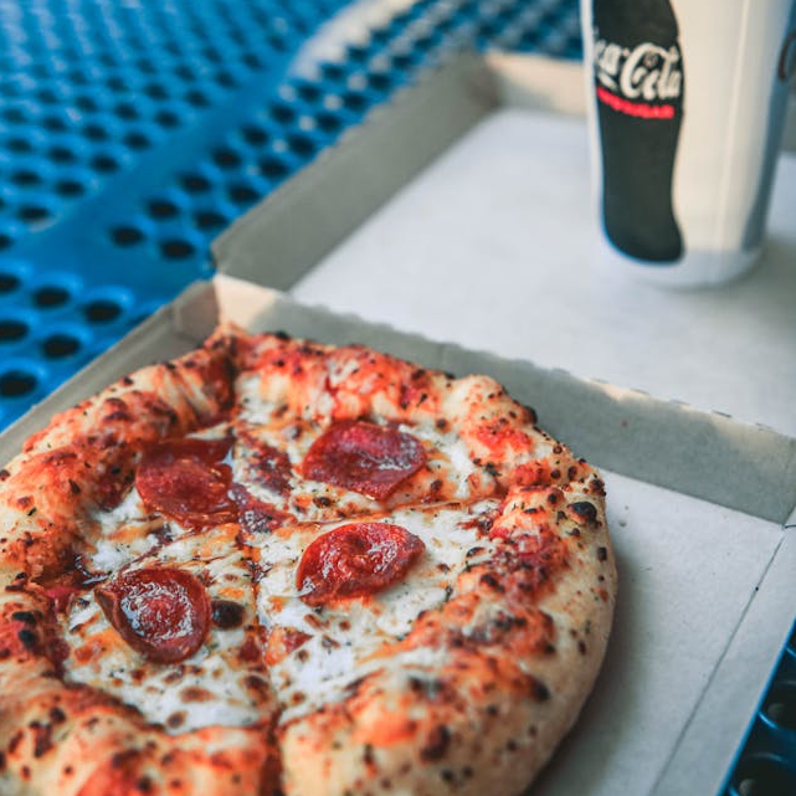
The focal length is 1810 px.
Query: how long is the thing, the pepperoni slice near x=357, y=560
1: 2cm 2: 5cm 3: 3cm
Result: 3
